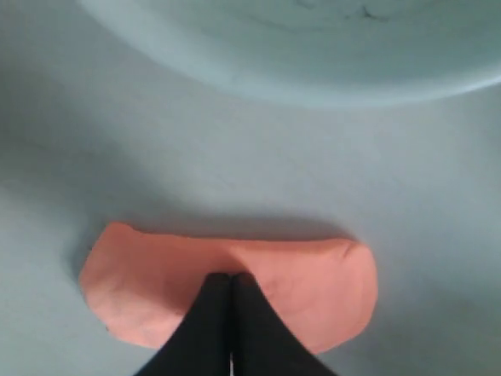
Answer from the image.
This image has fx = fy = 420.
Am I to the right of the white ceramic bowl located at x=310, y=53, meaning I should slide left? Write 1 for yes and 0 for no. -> 0
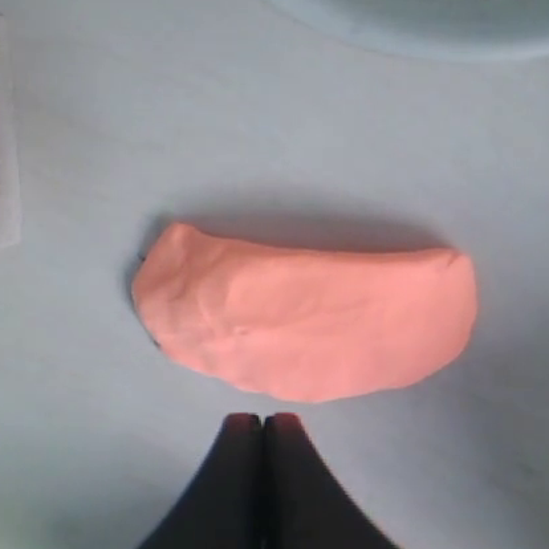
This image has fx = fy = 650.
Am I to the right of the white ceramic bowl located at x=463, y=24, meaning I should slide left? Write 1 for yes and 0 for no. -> 0
